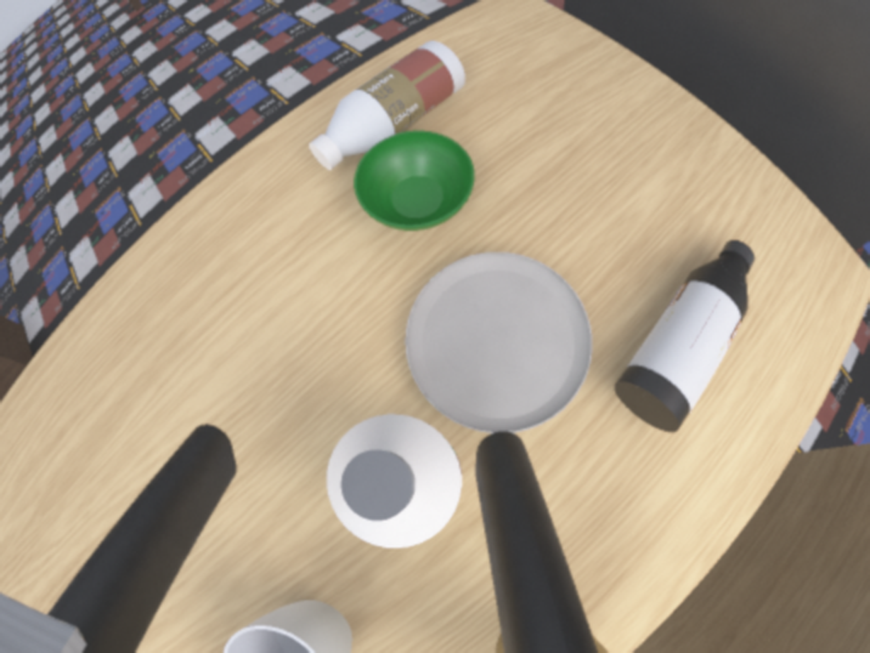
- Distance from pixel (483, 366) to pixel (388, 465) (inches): 6
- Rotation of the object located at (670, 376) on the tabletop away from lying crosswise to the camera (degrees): 48
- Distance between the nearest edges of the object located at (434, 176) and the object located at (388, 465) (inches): 6
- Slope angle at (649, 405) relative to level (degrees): 90
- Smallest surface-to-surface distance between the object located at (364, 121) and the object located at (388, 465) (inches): 9
